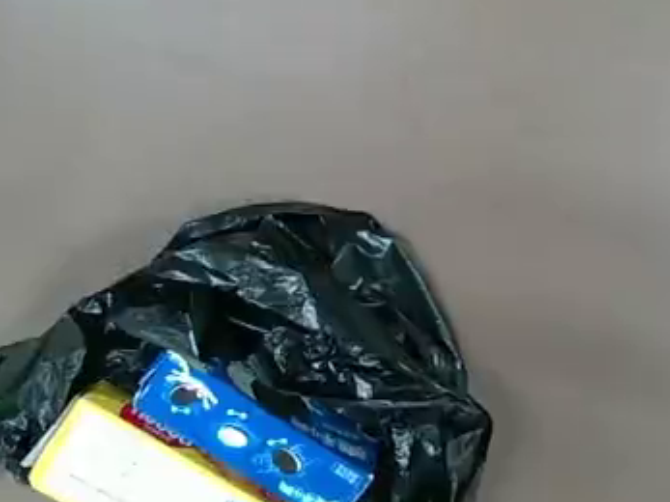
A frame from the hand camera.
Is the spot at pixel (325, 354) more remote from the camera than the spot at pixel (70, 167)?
No.
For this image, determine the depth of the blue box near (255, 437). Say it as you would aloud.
Twenty-one inches.
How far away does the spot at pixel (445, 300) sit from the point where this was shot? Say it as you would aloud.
Twenty-two inches.
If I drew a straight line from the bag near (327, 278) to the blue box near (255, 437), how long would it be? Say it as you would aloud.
Five inches.
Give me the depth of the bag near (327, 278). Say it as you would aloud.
Nineteen inches.
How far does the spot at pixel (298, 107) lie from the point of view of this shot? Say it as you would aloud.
Twenty-two inches.
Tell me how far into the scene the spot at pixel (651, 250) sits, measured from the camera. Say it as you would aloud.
Twenty-two inches.
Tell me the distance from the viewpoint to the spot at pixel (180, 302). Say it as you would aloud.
Nineteen inches.
